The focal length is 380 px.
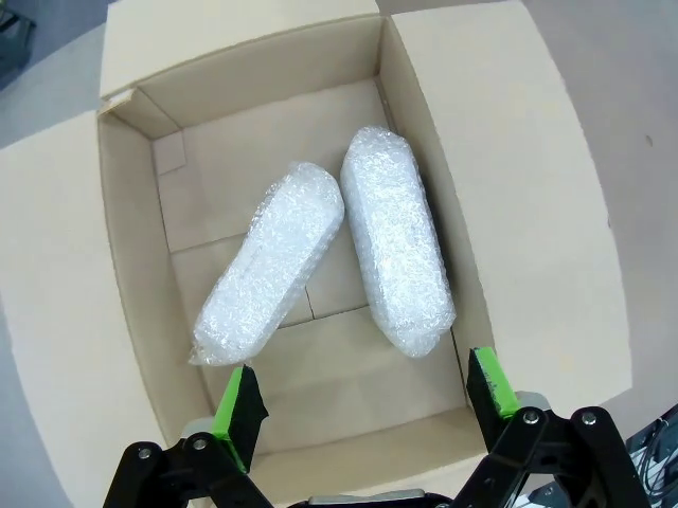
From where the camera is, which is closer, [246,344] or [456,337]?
[246,344]

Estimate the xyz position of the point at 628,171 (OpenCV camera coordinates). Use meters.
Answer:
(0.344, -0.103, 0.354)

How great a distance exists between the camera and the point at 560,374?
244 millimetres

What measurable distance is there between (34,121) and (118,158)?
0.251 metres

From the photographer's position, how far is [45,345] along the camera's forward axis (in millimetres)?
242

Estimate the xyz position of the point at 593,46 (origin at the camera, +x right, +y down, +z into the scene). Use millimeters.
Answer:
(325, -272, 357)

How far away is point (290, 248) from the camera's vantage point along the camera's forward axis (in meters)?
0.277

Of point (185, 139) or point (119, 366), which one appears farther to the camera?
point (185, 139)

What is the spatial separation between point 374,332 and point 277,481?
16.2cm

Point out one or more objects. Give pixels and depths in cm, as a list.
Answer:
- open cardboard box (138, 139): 32.6 cm

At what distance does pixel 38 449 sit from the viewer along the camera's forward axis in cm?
36.0

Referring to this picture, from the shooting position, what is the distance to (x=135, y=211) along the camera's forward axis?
301 mm

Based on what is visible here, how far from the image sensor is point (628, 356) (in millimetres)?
241

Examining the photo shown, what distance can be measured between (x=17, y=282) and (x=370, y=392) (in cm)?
33.4

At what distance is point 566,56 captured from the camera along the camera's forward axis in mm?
357

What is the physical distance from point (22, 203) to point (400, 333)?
0.329 meters

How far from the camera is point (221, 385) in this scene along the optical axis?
35.0 centimetres

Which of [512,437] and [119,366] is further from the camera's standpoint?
[119,366]
